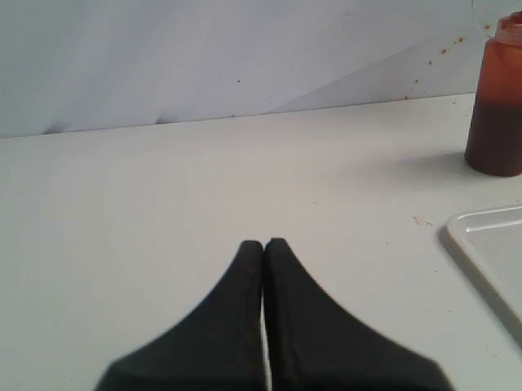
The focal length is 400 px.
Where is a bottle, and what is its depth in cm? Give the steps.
Position in the image: (494, 106)
Opposite edges: (493, 37), (493, 175)
Size in the image = 175 - 37 = 138 px
Real size ≈ 15.2 cm
Distance = focal length × real size / size in the image = 400 × 15.2 / 138 = 44.1 cm
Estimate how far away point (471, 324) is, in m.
0.30
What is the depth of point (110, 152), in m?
0.61
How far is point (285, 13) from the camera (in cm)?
60.3
